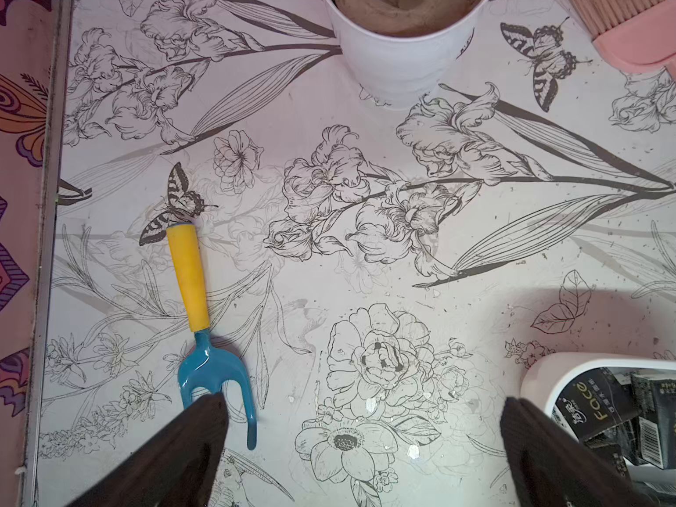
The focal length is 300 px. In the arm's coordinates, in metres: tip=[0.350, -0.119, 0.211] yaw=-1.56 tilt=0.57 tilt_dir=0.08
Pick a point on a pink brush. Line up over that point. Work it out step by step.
Pink brush: at (649, 26)
Spot straight below the gripper: (377, 321)
Gap right in the image ~ 0.270 m
Gap up in the image ~ 0.271 m
Image right, in the arm's axes = (cos(yaw), sin(yaw)) = (cos(-1.56), sin(-1.56)) = (0.011, -1.000)
Image up, in the arm's axes = (-sin(yaw), cos(yaw)) = (1.000, 0.011)
Move = gap right * image right + gap up * image up = 0.270 * (0.011, -1.000) + 0.271 * (1.000, 0.011) = (0.274, -0.267) m
New position = tip + move = (0.350, -0.119) + (0.274, -0.267) = (0.624, -0.386) m
Distance to move = sqrt(0.274**2 + (-0.267)**2) = 0.383 m
Lined up to begin with (within 0.02 m)? 0.383 >= 0.02, so no
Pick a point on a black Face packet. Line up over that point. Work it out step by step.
Black Face packet: at (673, 398)
Spot straight below the gripper: (377, 321)
Gap right in the image ~ 0.234 m
Gap up in the image ~ -0.048 m
Image right, in the arm's axes = (cos(yaw), sin(yaw)) = (cos(-1.56), sin(-1.56)) = (0.011, -1.000)
Image up, in the arm's axes = (-sin(yaw), cos(yaw)) = (1.000, 0.011)
Move = gap right * image right + gap up * image up = 0.234 * (0.011, -1.000) + (-0.048) * (1.000, 0.011) = (-0.045, -0.235) m
New position = tip + move = (0.350, -0.119) + (-0.045, -0.235) = (0.305, -0.354) m
Distance to move = sqrt((-0.045)**2 + (-0.235)**2) = 0.239 m
Lined up to begin with (within 0.02 m)? 0.239 >= 0.02, so no
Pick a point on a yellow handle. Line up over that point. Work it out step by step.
Yellow handle: at (181, 233)
Spot straight below the gripper: (377, 321)
Gap right in the image ~ -0.194 m
Gap up in the image ~ 0.081 m
Image right, in the arm's axes = (cos(yaw), sin(yaw)) = (cos(-1.56), sin(-1.56)) = (0.011, -1.000)
Image up, in the arm's axes = (-sin(yaw), cos(yaw)) = (1.000, 0.011)
Move = gap right * image right + gap up * image up = -0.194 * (0.011, -1.000) + 0.081 * (1.000, 0.011) = (0.079, 0.195) m
New position = tip + move = (0.350, -0.119) + (0.079, 0.195) = (0.429, 0.076) m
Distance to move = sqrt(0.079**2 + 0.195**2) = 0.210 m
Lined up to begin with (within 0.02 m)? 0.210 >= 0.02, so no
